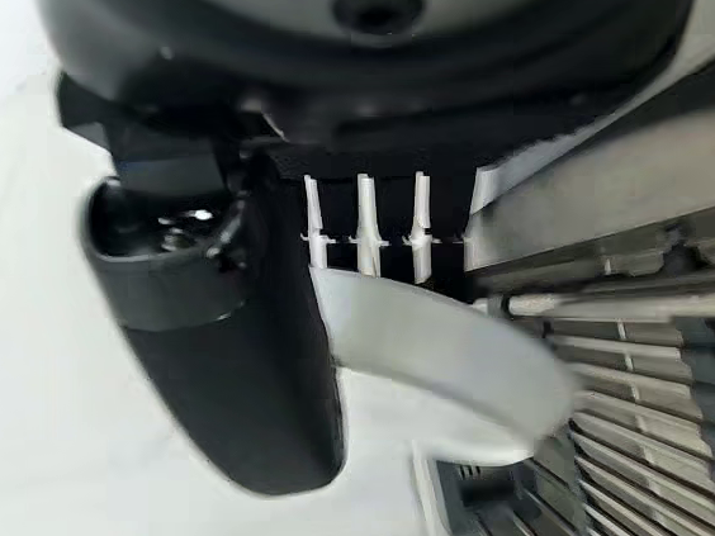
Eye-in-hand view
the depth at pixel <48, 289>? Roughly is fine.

about 42 cm

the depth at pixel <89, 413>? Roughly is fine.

about 44 cm

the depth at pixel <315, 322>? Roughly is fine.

about 7 cm

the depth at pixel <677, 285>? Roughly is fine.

about 10 cm

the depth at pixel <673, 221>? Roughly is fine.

about 9 cm

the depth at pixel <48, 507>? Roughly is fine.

about 44 cm

